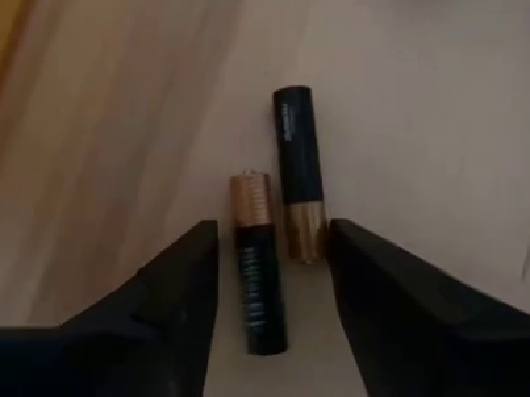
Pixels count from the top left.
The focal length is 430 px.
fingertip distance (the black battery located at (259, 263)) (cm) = 1
